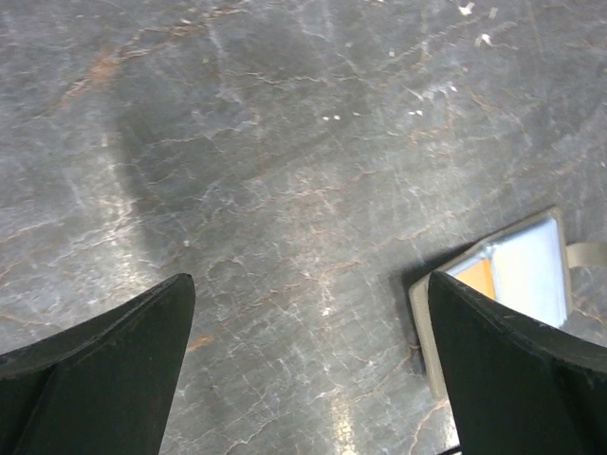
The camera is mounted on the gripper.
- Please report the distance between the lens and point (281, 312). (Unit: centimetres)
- 27.7 centimeters
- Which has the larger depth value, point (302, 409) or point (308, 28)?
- Point (302, 409)
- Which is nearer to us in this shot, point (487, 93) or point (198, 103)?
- Point (198, 103)
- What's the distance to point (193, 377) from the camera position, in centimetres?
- 26.8 centimeters
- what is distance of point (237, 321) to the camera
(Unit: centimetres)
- 26.9 centimeters
